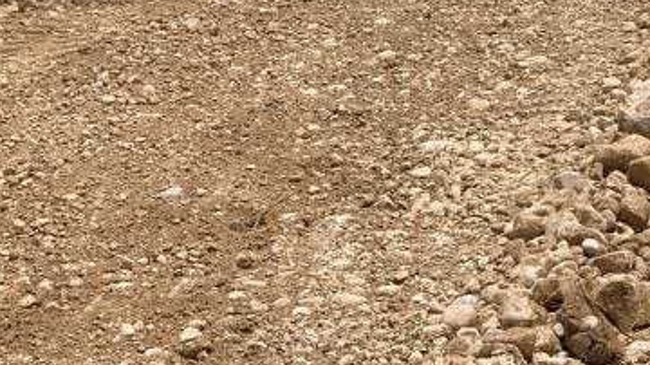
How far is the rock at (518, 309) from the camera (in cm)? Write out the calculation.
Edges: (497, 310), (539, 310)
Actual size ≈ 10.1 cm
Size in pixels = 539 - 497 = 42 px
Focal length ≈ 1830 px
Distance = focal length * actual size / size in pixels = 1830 * 10.1 / 42 = 440.1 cm
